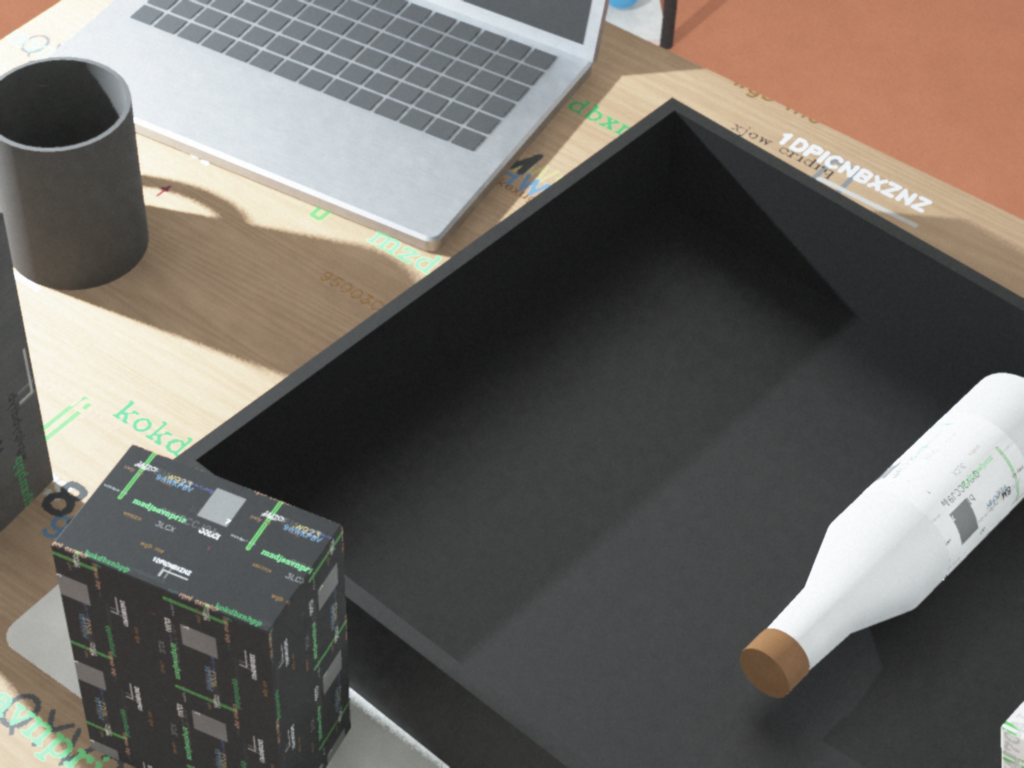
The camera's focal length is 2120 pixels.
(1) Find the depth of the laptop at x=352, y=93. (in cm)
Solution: 136.8
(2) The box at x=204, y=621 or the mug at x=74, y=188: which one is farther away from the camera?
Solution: mug
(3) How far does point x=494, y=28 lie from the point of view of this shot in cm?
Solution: 142.0
